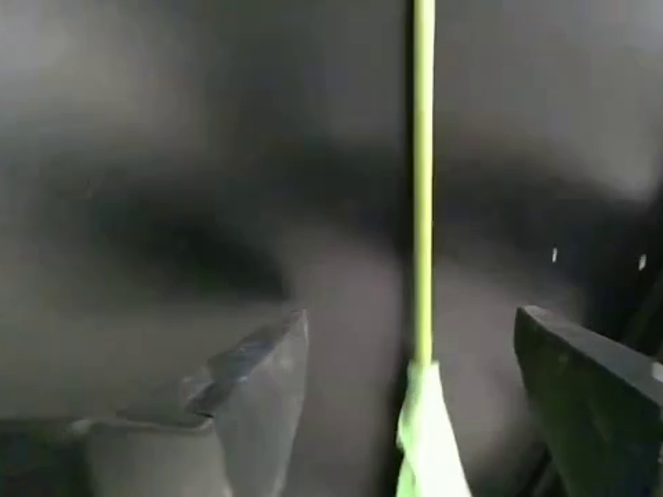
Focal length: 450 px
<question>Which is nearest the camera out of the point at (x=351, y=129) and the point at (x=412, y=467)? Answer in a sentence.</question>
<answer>Of the point at (x=351, y=129) and the point at (x=412, y=467), the shallower in depth is the point at (x=351, y=129).</answer>
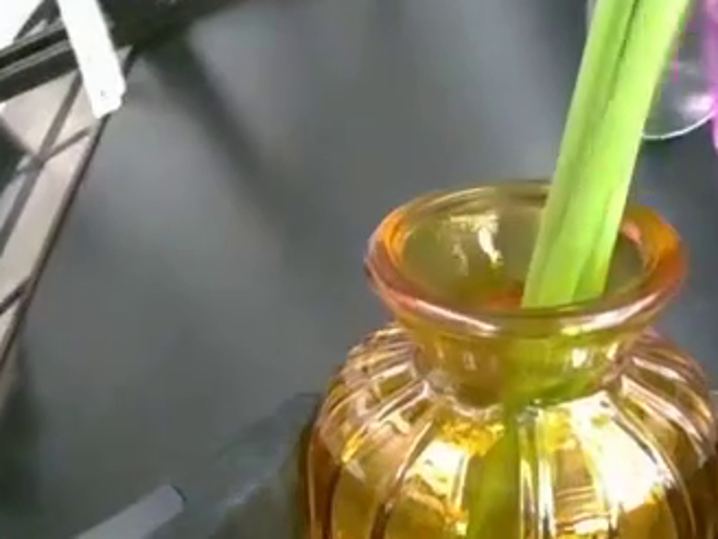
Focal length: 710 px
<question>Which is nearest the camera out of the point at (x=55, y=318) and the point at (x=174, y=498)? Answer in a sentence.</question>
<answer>Of the point at (x=55, y=318) and the point at (x=174, y=498), the shallower in depth is the point at (x=174, y=498).</answer>
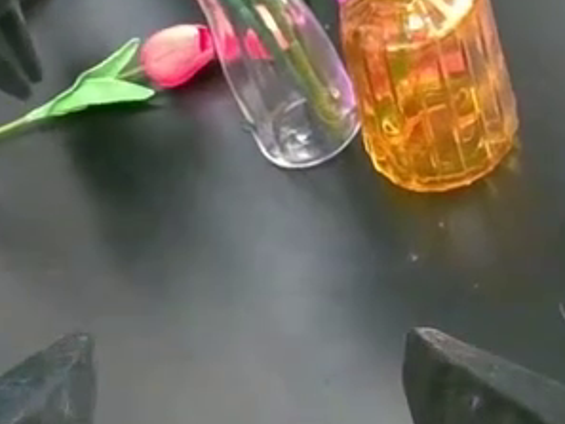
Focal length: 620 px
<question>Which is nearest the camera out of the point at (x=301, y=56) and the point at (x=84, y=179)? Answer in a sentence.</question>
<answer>Of the point at (x=301, y=56) and the point at (x=84, y=179), the shallower in depth is the point at (x=301, y=56).</answer>
